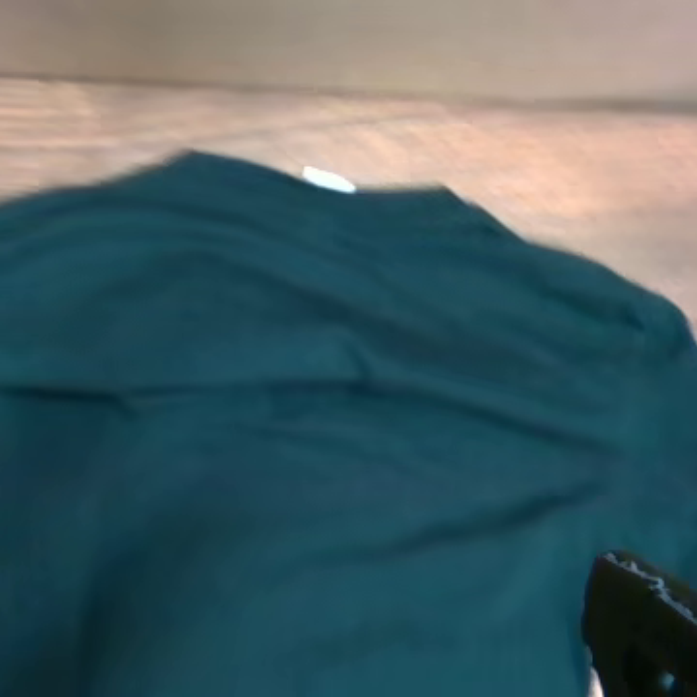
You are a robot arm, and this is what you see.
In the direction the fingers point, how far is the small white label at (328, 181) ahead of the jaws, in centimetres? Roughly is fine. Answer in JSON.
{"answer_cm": 35}

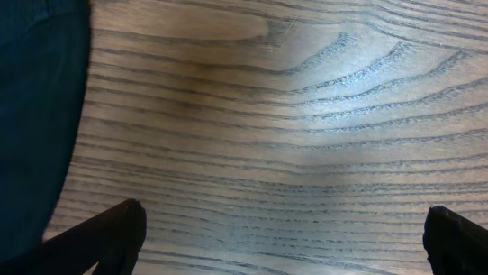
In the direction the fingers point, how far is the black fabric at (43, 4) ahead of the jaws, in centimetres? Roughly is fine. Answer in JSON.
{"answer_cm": 7}

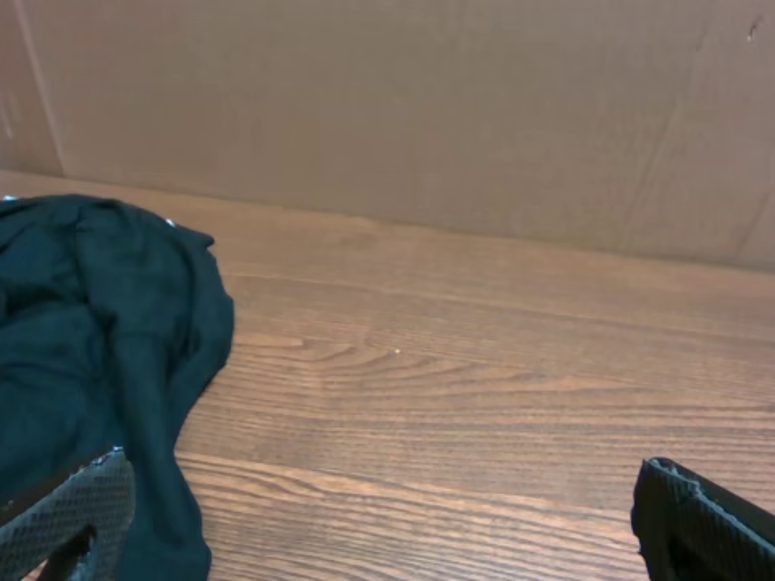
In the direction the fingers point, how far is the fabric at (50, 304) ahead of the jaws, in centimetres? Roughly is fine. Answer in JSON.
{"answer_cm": 23}

